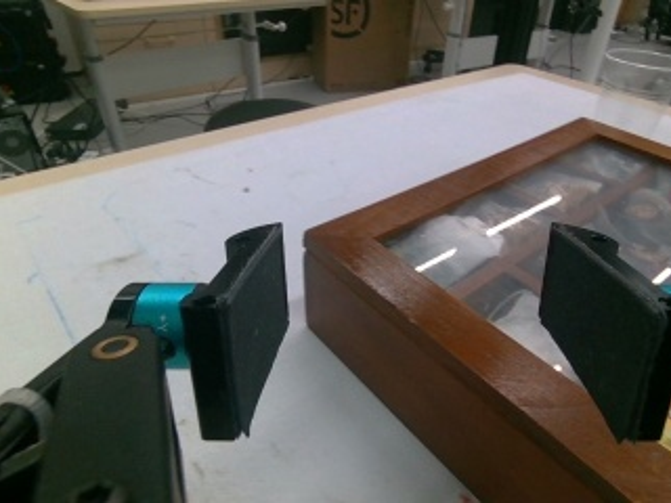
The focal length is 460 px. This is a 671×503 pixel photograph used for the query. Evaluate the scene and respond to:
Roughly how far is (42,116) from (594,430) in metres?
2.749

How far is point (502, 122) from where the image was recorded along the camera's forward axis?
1.670ft

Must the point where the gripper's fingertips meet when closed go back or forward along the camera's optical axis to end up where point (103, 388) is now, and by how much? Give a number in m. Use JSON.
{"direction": "back", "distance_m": 0.050}

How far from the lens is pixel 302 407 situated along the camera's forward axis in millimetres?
205

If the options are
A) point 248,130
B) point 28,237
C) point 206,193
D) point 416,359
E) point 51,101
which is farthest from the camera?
point 51,101

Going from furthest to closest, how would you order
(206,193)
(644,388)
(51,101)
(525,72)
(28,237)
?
1. (51,101)
2. (525,72)
3. (206,193)
4. (28,237)
5. (644,388)

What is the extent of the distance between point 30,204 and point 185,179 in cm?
10.7

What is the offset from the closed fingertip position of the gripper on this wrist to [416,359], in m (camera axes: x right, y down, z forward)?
(0.011, 0.035, 0.061)

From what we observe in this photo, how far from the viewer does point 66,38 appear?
2.450m

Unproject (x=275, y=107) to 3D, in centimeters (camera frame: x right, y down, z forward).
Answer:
(-15.1, -36.9, 118.1)

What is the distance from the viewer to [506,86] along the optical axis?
24.57 inches

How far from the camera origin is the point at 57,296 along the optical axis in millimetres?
264

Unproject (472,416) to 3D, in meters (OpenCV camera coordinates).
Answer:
(0.048, 0.058, 0.156)

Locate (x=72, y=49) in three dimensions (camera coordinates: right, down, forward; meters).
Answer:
(-1.366, -1.057, 2.471)

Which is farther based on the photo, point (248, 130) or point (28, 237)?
point (248, 130)

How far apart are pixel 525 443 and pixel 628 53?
41.1cm

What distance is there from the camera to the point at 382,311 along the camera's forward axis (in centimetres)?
18.0

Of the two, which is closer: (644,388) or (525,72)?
(644,388)

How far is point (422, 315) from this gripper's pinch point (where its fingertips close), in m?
0.061

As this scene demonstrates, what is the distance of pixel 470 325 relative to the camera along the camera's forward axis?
6.44 inches

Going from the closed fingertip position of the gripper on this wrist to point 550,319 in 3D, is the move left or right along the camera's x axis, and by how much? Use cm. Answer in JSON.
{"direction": "right", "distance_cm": 3.1}

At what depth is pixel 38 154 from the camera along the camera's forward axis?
4.923 feet

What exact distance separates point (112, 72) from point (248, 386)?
6.330ft

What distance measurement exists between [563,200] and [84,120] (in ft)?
7.466

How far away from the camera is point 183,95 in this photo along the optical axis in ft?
8.565

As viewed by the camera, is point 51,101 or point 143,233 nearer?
point 143,233

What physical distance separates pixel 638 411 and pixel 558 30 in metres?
3.586
